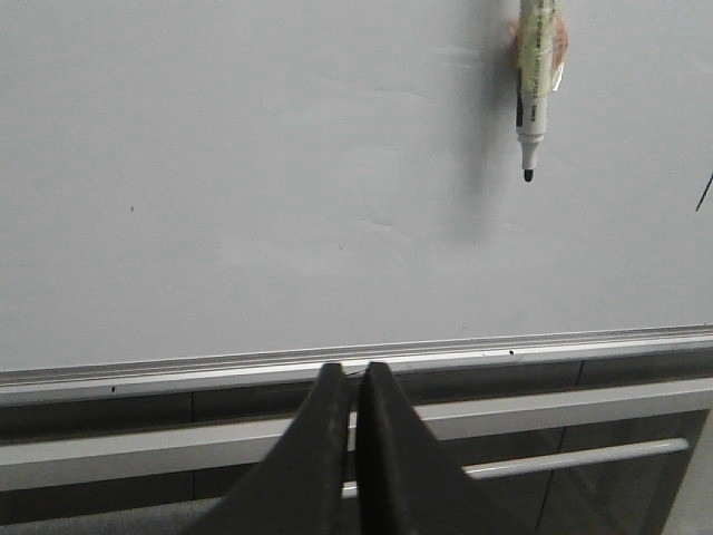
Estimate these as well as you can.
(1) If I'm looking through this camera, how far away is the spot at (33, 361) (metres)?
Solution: 0.28
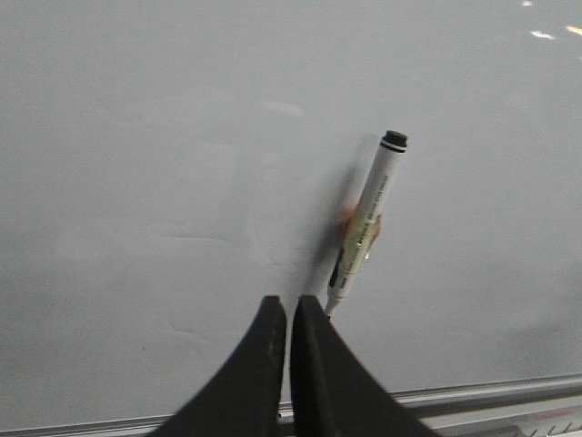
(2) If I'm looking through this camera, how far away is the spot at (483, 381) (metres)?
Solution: 0.46
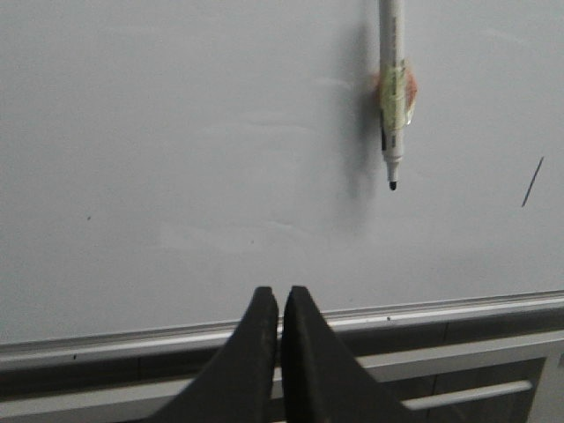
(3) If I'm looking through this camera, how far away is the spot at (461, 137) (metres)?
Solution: 0.32
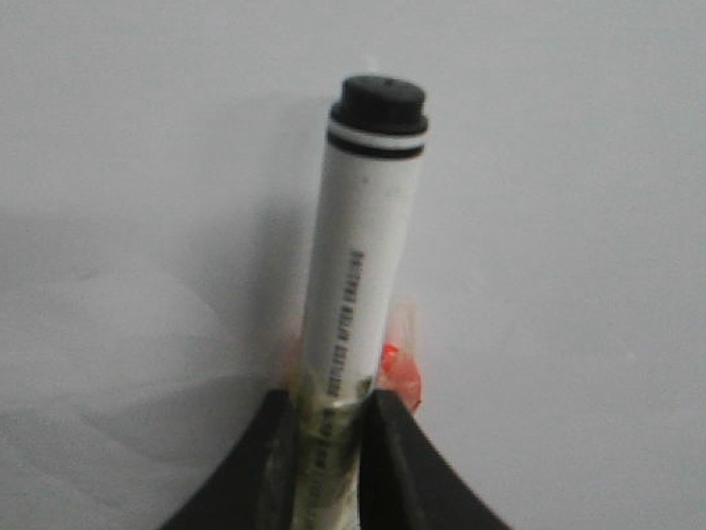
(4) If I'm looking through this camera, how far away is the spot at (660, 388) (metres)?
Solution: 0.18
